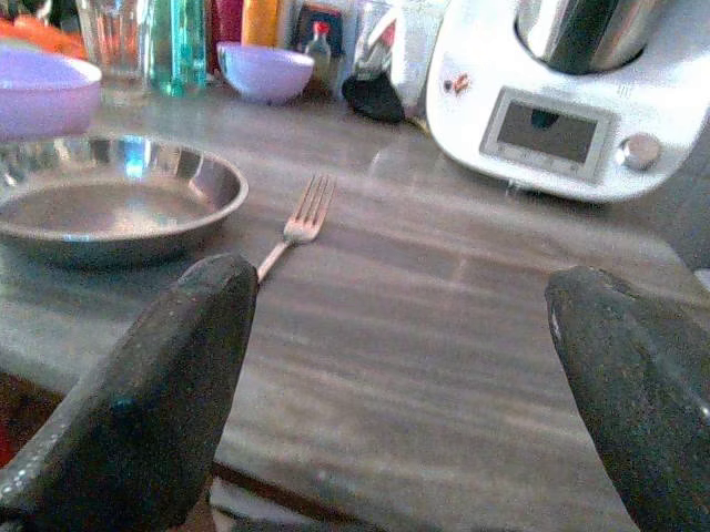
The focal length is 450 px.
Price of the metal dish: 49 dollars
> How far off is the fork near (297, 227) from whoever took this picture in cm? Answer in JSON.
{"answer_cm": 30.5}
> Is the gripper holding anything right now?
No, its jaws are open and nothing is held between them.
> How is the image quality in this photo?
Grainy and slightly blurry
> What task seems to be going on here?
Possibly picking up or arranging tableware
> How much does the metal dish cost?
49 dollars
> Find the distance between the spot at (245, 339) and the camera. Use cm. Answer in JSON.
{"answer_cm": 9.5}
